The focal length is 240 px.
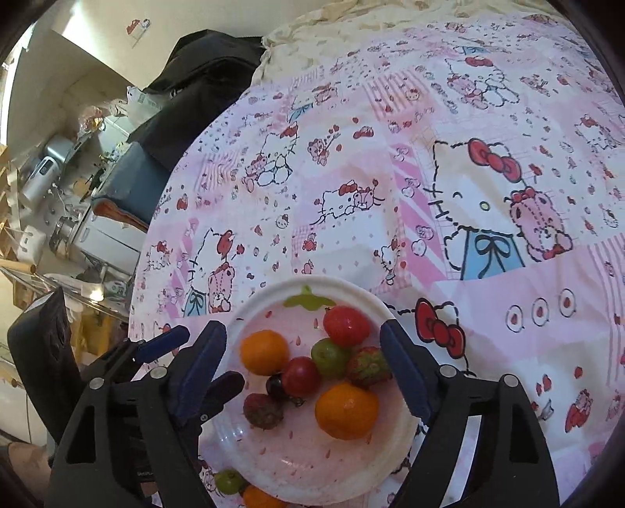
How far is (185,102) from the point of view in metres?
0.586

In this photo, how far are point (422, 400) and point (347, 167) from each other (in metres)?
0.242

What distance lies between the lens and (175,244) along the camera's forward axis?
14.13 inches

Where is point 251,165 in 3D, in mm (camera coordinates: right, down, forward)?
(-82, -151, 361)

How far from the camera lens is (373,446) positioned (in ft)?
0.427

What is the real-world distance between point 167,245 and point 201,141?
237mm

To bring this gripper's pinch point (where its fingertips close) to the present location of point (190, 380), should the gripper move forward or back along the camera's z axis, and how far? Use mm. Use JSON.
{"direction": "back", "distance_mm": 58}

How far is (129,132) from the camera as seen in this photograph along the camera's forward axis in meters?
2.034

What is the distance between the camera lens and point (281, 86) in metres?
0.530

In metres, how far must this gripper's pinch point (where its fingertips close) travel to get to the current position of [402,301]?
0.077

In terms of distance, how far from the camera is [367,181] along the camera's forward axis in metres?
0.226

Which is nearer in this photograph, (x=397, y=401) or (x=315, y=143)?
(x=397, y=401)

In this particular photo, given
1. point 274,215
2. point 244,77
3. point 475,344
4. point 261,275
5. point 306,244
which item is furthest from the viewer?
point 244,77

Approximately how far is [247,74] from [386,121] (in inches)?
33.09

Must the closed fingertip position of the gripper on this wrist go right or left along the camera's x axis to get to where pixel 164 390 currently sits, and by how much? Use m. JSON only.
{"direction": "left", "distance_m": 0.049}

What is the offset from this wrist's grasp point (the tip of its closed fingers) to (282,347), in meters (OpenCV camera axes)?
(-0.018, 0.037, 0.064)

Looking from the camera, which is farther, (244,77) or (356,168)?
(244,77)

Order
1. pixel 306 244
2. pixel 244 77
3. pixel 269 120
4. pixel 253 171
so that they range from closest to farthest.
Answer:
1. pixel 306 244
2. pixel 253 171
3. pixel 269 120
4. pixel 244 77

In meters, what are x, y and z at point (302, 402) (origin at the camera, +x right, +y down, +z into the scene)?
(0.000, 0.121, 0.179)

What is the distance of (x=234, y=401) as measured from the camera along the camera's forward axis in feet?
0.679

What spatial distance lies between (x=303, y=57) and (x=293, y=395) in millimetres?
897

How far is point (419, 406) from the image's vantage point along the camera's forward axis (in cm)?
6.5

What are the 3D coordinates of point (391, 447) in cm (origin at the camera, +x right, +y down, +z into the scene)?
(5.8, 12.3, 11.5)

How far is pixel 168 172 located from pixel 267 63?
0.619 m

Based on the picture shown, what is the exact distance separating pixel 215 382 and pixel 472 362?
0.531 feet

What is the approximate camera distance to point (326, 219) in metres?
0.236

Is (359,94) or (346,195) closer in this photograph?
(346,195)
